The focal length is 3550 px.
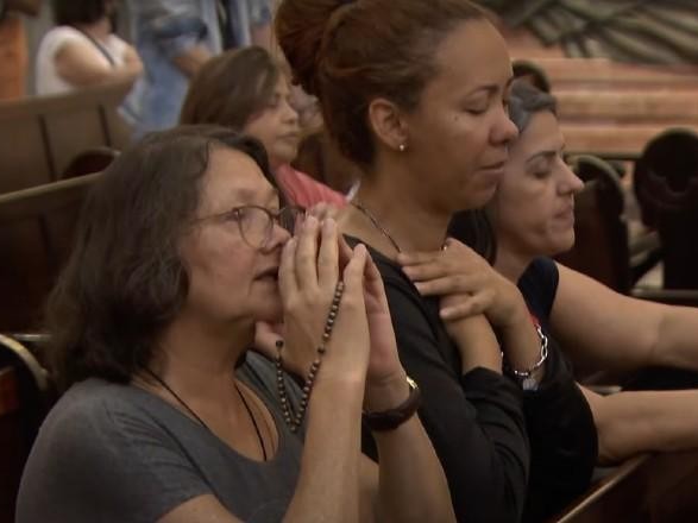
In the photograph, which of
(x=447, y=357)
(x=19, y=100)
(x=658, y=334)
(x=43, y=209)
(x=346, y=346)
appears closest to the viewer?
(x=346, y=346)

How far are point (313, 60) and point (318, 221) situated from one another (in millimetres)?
921

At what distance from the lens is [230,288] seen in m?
3.96

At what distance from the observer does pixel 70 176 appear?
35.2 ft

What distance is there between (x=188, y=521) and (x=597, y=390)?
2.87m

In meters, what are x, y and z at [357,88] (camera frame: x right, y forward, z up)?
(0.01, 4.81, 0.23)

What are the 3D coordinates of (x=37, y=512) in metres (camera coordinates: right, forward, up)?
(-0.33, 3.79, -0.27)

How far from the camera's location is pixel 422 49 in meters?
4.75

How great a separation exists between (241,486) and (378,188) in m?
1.07

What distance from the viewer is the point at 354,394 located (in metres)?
3.87

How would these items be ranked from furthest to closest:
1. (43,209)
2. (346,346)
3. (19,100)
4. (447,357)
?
1. (19,100)
2. (43,209)
3. (447,357)
4. (346,346)

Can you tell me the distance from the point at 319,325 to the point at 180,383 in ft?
0.59

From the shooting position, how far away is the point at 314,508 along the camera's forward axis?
371 centimetres

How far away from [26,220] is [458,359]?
331 centimetres

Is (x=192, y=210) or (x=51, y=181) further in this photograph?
(x=51, y=181)

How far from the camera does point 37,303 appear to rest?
7919mm

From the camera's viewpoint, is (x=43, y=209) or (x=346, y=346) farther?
(x=43, y=209)

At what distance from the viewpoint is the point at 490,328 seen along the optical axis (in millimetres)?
4887

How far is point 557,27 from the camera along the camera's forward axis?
15.2 metres

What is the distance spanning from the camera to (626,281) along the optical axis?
8328mm

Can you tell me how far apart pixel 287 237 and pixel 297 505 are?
419 millimetres

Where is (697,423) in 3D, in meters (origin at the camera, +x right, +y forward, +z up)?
(0.53, 5.39, -0.25)
